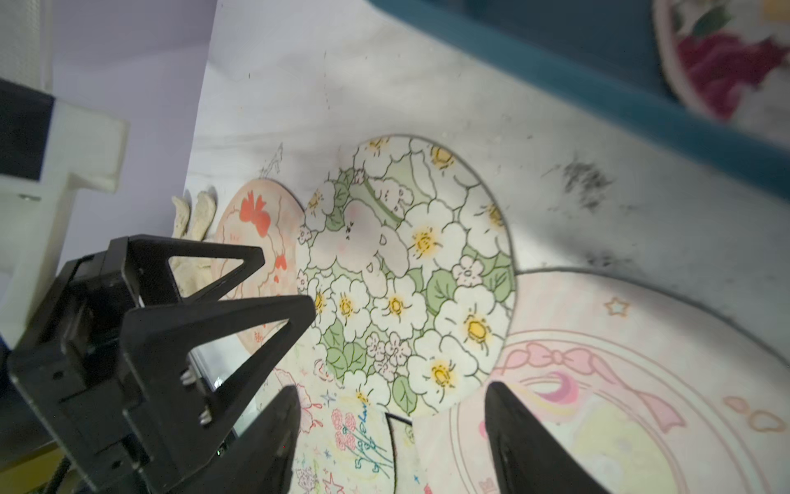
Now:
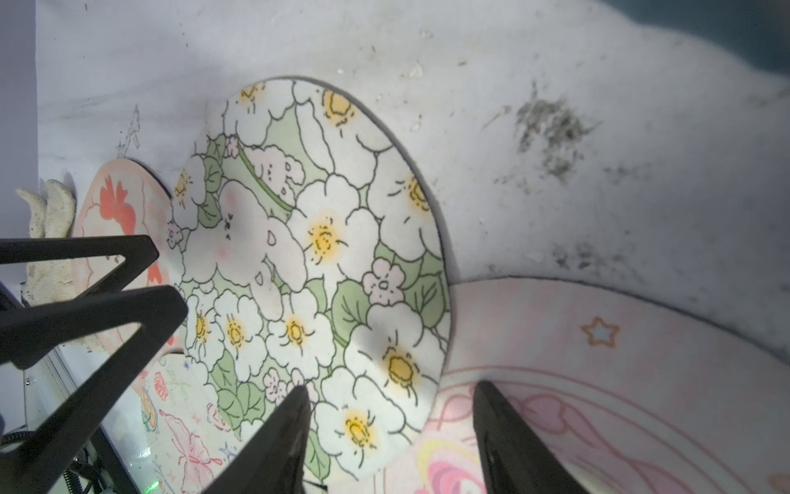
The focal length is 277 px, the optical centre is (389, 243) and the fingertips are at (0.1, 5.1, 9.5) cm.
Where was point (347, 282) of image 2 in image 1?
[440, 271]
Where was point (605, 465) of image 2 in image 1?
[619, 395]
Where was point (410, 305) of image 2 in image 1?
[487, 286]
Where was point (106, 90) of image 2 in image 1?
[256, 131]
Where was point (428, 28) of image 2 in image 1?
[508, 114]
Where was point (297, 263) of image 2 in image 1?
[402, 257]
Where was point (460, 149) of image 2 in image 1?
[525, 188]
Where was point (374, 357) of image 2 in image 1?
[458, 322]
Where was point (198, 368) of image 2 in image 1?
[313, 331]
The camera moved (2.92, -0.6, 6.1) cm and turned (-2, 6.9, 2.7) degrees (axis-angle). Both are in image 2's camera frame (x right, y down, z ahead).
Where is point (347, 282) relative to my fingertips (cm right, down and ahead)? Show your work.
Match in image 1: (440, 271)
Lens distortion: small
With the camera's turn undone = (440, 271) rotated by (2, -6.9, -2.7) degrees = (407, 259)
Parallax in x = 407 − 347 = 60 px
Pixels from centre = 407 − 389 = 18 px
Depth = (focal length × move right − pixels from centre × move ahead) / parallax = (277 × 2.92 − 18 × 6.1) / 60 = (808.84 − 109.8) / 60 = 699.04 / 60 = 11.7 cm
Right of the camera = (x − centre x) × depth / focal length = (347 − 389) × 11.7 / 277 = -1.8 cm
Down from the camera = (y − centre y) × depth / focal length = (282 − 243) × 11.7 / 277 = 1.6 cm
Offset = (right, down, depth) − fingertips = (-1.8, 1.6, 11.7) − (0.1, 5.1, 9.5) = (-1.9, -3.5, 2.2) cm
Would closing now pinch that exact spot? no
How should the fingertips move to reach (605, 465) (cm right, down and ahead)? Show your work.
Match in image 1: (619, 395)
Lens distortion: small
With the camera's turn undone = (619, 395) rotated by (2, -6.9, -2.7) degrees = (570, 361)
Parallax in y = 361 − 465 = -104 px
Pixels from centre = 361 − 243 = 118 px
Depth = (focal length × move down − pixels from centre × move ahead) / parallax = (277 × (-0.6) − 118 × 6.1) / (-104) = (-166.2 − 719.8) / (-104) = -886 / (-104) = 8.5 cm
Right of the camera ≈ 6.6 cm
Down from the camera ≈ 6.4 cm
Offset = (right, down, depth) − fingertips = (6.6, 6.4, 8.5) − (0.1, 5.1, 9.5) = (6.5, 1.3, -1.0) cm
Would closing now pinch that exact spot? no
